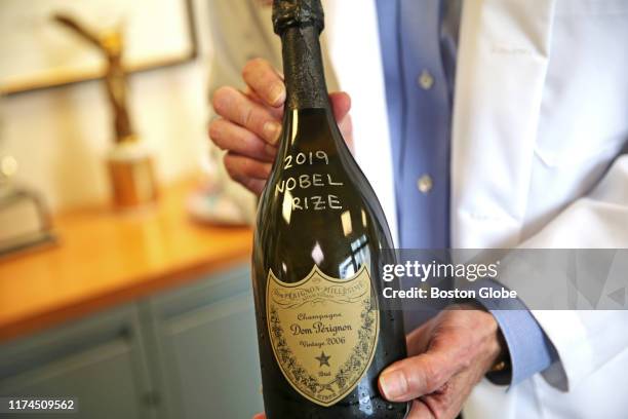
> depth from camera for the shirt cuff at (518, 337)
About 78.1 cm from the camera.
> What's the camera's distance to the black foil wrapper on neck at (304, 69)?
It's roughly 66.1 cm from the lens.
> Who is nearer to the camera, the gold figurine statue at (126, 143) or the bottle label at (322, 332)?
That would be the bottle label.
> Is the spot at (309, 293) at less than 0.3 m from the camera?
No
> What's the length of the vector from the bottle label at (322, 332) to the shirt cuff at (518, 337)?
It comes to 20.1 cm.
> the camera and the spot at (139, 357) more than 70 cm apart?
Yes
